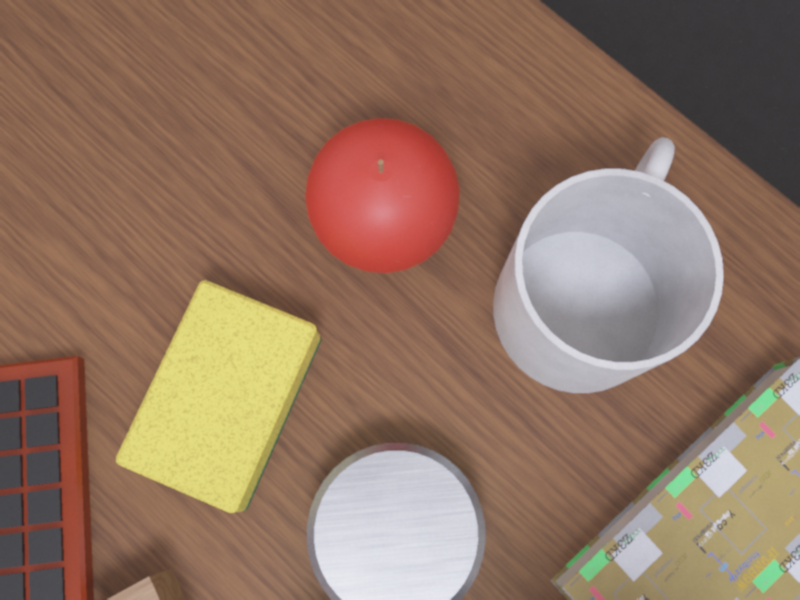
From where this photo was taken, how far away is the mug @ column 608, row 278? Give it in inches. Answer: 17.8 inches from the camera.
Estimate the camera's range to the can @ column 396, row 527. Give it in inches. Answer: Around 15.5 inches.
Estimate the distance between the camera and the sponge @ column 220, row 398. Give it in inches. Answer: It's 16.1 inches away.
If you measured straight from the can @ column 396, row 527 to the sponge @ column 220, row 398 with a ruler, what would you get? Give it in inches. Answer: Just about 4.2 inches.
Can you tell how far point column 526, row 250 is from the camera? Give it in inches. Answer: The camera is 18.0 inches from point column 526, row 250.
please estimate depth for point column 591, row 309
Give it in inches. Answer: Maybe 17.7 inches.
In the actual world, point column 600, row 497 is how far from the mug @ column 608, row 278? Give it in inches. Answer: Approximately 4.6 inches.
